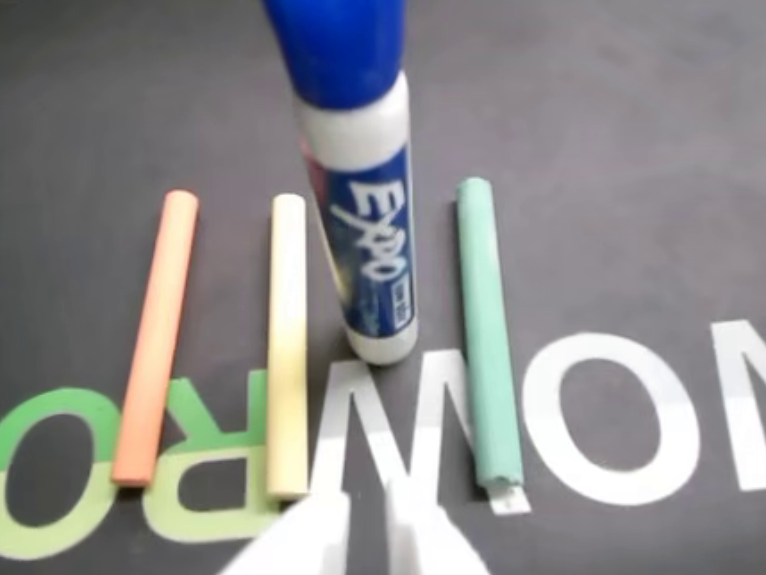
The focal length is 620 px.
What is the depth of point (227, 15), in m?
0.24
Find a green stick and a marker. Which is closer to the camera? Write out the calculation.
Green stick: at (490, 334), depth ≈ 14.9 cm
Marker: at (359, 208), depth ≈ 9.9 cm
Compare the depths: 9.9 < 14.9
Closer to the camera: marker
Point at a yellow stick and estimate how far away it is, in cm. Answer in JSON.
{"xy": [288, 341], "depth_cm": 15.4}
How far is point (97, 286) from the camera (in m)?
0.18
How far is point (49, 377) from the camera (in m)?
0.16
